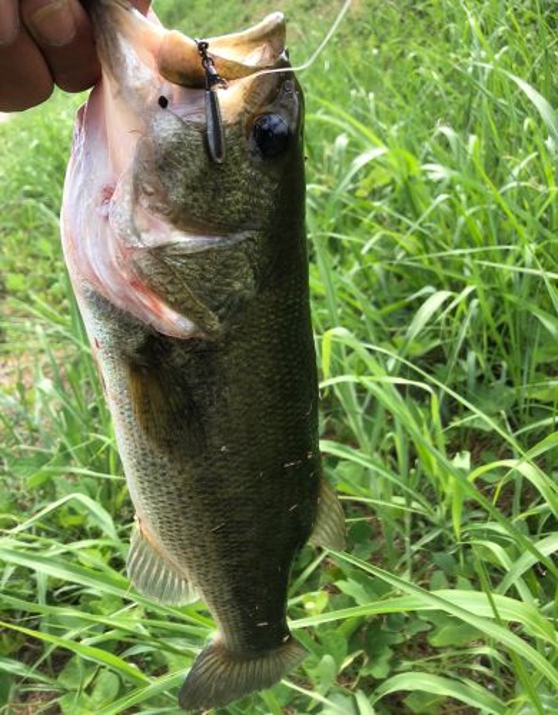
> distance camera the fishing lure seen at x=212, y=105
approx. 46.2 cm
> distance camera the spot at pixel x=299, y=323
approx. 50.4 cm
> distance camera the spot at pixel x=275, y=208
approx. 48.7 cm
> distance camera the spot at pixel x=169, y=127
approx. 47.0 cm
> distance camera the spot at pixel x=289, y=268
approx. 49.7 cm
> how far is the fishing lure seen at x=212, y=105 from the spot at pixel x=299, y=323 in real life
approx. 10.7 cm
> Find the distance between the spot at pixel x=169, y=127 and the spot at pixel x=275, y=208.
approx. 5.8 cm
